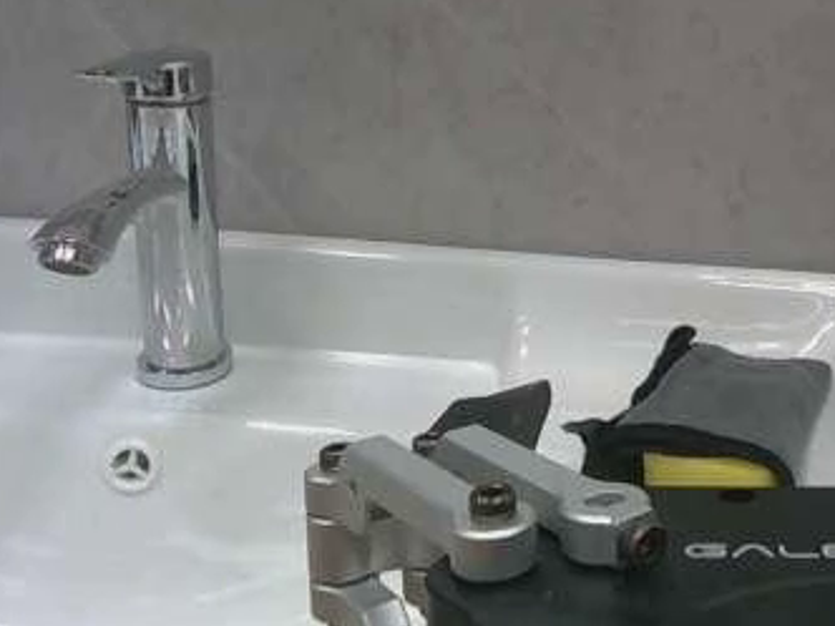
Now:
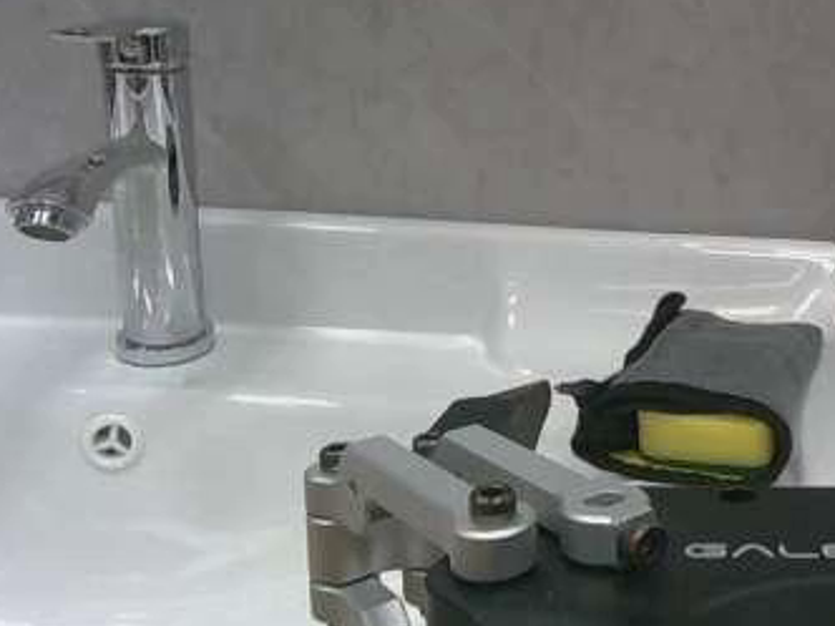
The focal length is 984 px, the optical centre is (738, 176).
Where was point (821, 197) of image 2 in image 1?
[834, 229]
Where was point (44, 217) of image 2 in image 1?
[66, 254]
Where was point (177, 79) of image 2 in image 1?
[200, 109]
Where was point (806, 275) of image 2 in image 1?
[817, 309]
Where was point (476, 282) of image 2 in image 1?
[490, 311]
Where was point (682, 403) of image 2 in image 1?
[687, 445]
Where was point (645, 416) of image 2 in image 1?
[649, 457]
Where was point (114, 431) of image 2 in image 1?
[133, 455]
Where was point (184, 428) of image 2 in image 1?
[201, 454]
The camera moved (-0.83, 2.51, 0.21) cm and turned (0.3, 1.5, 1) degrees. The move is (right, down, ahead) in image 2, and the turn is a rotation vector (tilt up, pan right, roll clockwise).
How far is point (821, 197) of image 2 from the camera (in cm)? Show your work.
Same point in image 1: (834, 229)
Lens distortion: small
Without the rotation = (834, 229) rotated by (-0.3, -1.5, -1) degrees = (809, 233)
Disparity in y = 233 - 197 = 36 px
Pixels from centre = 233 - 176 = 57 px
Depth = (focal length * move down - pixels from centre * move ahead) / disparity = (984 * 2.51 - 57 * 0.21) / 36 = (2469.84 - 11.97) / 36 = 2457.87 / 36 = 68.3 cm
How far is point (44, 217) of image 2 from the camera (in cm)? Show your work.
Same point in image 1: (66, 254)
Lens distortion: too large to triangulate
Depth ~ 43.2 cm
